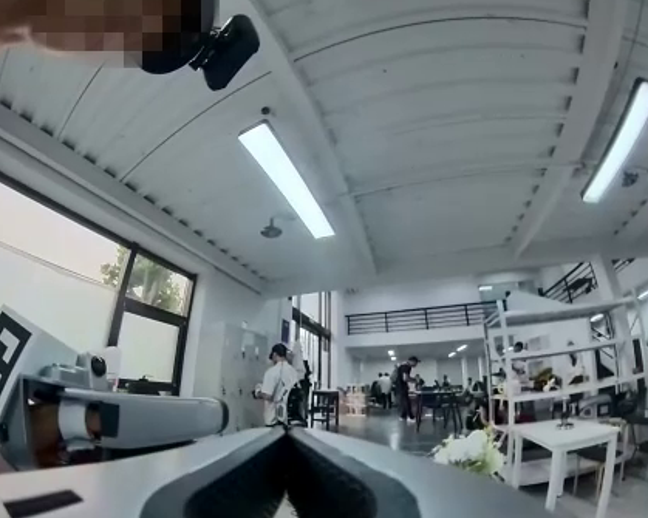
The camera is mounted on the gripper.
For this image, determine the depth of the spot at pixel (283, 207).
2.42 metres
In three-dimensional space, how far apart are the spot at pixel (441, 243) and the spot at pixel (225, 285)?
2.99 metres
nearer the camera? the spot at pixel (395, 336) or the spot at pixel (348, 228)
The spot at pixel (348, 228)
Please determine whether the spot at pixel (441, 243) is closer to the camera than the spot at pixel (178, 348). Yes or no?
No
